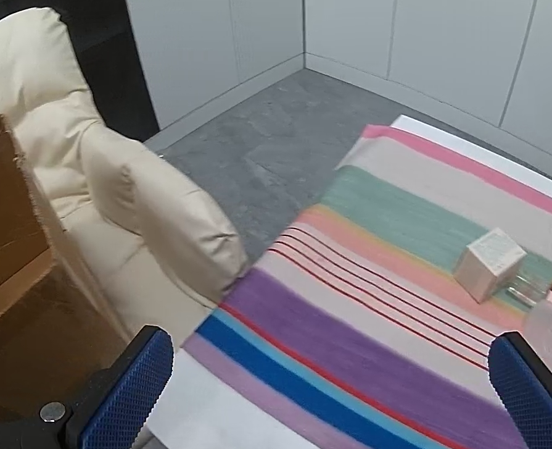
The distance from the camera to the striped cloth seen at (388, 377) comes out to 30.7 centimetres.
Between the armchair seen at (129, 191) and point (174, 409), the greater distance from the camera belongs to the armchair seen at (129, 191).
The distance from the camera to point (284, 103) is 144.0 centimetres.
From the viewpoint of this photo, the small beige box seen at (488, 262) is 31.3 centimetres away.
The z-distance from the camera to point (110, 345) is 27.3 centimetres.
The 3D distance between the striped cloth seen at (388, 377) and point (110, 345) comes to 23.7 centimetres.
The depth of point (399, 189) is 45.3 centimetres.
